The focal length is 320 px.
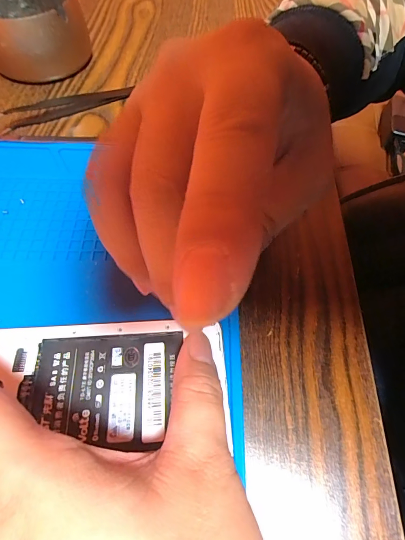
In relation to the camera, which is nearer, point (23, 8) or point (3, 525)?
point (3, 525)

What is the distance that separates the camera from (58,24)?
248mm

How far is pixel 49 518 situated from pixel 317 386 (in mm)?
130

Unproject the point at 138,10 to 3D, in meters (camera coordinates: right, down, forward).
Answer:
(-0.070, -0.286, 0.339)

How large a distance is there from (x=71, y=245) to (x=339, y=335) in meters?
0.172

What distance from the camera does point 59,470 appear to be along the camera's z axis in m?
0.100

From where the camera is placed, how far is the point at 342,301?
19.0 centimetres

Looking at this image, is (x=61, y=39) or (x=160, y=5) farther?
(x=160, y=5)

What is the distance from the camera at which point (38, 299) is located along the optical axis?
188 mm

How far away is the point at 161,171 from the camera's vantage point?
9.6cm

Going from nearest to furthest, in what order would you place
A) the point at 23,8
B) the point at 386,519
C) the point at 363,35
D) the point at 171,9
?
the point at 386,519
the point at 363,35
the point at 23,8
the point at 171,9

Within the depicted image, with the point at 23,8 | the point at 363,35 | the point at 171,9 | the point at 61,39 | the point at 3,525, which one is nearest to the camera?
the point at 3,525

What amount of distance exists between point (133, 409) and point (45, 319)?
0.072 metres

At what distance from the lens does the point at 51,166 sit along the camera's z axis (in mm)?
232

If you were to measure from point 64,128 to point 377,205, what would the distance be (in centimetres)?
41.6

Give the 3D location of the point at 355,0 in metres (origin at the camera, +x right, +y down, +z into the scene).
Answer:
(0.103, -0.181, 0.200)

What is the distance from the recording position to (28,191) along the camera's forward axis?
22.2 cm

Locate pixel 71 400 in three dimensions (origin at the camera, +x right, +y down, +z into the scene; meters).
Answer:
(-0.063, 0.063, 0.160)

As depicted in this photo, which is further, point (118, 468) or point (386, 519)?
point (386, 519)

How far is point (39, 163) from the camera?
23.3 cm

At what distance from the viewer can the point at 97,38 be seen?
31.3 centimetres

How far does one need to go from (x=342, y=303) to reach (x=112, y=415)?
141 millimetres
